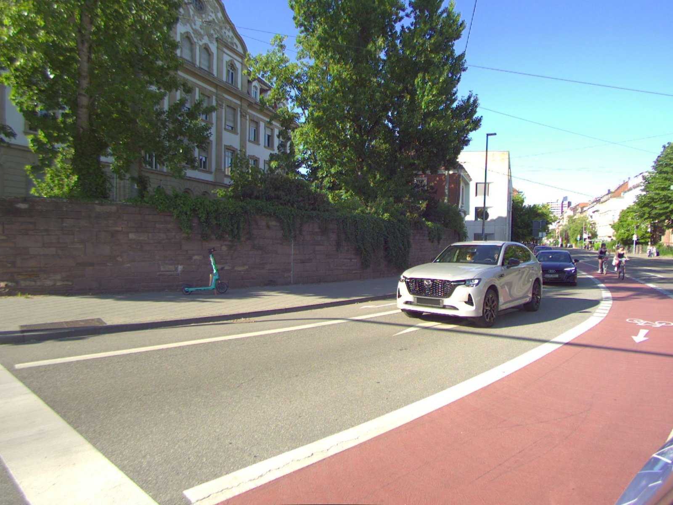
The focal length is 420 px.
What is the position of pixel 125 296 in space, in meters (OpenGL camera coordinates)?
(-5.28, -1.06, -10.38)

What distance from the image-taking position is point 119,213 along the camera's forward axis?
11.0 m

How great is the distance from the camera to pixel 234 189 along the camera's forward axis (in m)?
16.8

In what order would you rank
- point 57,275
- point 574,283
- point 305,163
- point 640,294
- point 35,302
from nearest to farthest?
point 35,302 < point 57,275 < point 640,294 < point 574,283 < point 305,163

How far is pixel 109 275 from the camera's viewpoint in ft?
36.0

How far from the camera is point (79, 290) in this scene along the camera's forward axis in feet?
34.9

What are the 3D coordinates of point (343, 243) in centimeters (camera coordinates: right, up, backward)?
(24, 31, -1576)

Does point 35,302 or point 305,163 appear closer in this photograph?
point 35,302

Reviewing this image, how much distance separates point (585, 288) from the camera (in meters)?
15.4

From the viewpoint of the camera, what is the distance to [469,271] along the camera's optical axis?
8.02 metres

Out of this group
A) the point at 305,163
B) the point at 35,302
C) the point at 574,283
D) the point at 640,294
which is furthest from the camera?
the point at 305,163

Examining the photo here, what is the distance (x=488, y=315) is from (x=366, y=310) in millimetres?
2891

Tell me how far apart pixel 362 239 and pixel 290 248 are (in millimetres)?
3409

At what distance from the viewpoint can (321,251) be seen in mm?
15025

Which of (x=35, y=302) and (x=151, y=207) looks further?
(x=151, y=207)

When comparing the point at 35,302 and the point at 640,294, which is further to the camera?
the point at 640,294

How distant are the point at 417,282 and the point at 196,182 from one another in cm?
3186

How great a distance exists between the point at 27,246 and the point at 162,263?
3.11 m

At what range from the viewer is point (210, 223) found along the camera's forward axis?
12.2m

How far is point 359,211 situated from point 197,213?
22.2ft

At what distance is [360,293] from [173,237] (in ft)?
18.4

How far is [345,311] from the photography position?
981 centimetres

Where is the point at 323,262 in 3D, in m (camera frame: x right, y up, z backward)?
(-0.47, -0.35, -15.08)
